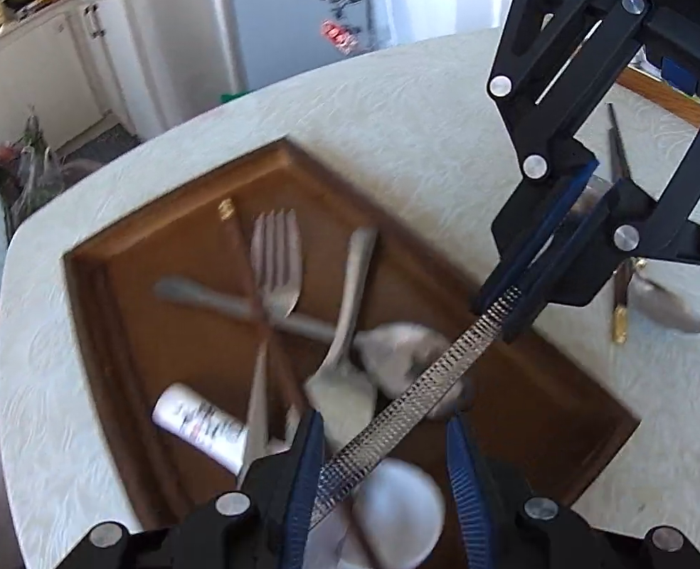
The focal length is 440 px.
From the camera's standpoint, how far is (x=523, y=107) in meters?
0.116

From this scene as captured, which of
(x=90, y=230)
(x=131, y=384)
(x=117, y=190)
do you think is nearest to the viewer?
(x=131, y=384)

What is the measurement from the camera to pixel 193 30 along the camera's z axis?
2.729 ft

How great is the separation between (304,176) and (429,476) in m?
0.203

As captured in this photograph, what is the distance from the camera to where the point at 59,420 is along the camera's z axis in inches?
7.59

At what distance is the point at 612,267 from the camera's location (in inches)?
4.17

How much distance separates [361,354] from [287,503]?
0.335ft

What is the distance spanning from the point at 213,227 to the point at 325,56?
86.2cm

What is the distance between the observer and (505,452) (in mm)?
157

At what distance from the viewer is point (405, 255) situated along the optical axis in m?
0.221

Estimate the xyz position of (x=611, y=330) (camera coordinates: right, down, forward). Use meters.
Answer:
(0.136, 0.022, 0.198)

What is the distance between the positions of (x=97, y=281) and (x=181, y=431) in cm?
12.9

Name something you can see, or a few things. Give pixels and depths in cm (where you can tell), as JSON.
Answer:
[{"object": "white tube", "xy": [200, 421], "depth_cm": 16.4}, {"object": "brown wooden tray", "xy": [118, 282], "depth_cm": 24.0}, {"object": "long textured handle", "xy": [415, 394]}]

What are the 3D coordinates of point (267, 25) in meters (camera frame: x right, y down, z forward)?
(-0.185, -0.557, 0.809)

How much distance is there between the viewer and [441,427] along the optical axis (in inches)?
6.57

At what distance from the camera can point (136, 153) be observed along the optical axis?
37.7 cm

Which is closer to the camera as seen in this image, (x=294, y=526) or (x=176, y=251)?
(x=294, y=526)

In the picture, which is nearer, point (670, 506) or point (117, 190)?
point (670, 506)
